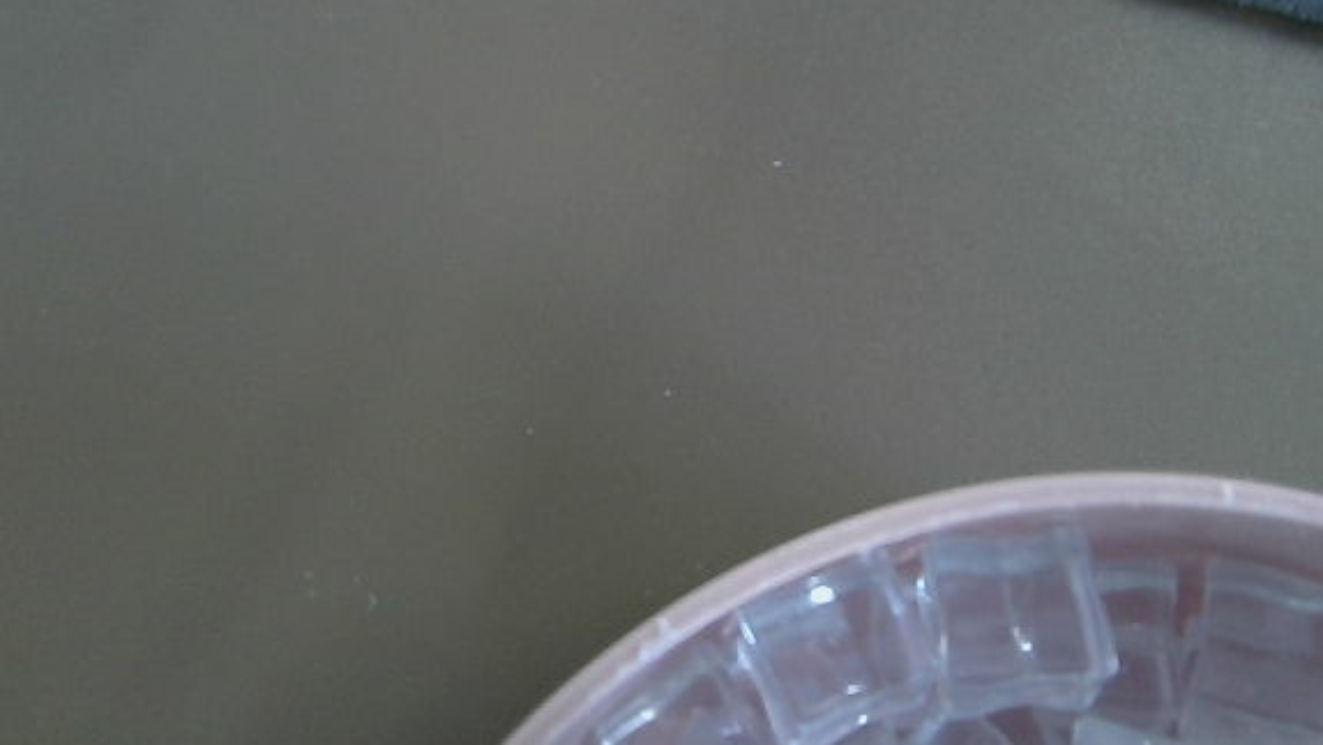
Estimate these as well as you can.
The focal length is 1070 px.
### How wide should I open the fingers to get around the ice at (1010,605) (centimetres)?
2.8

